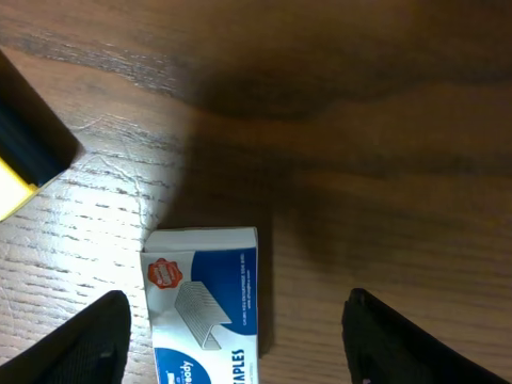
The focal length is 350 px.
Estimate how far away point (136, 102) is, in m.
0.090
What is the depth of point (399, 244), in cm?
10.2
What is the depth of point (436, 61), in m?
0.085
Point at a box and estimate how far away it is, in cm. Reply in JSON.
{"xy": [198, 261], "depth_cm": 8.9}
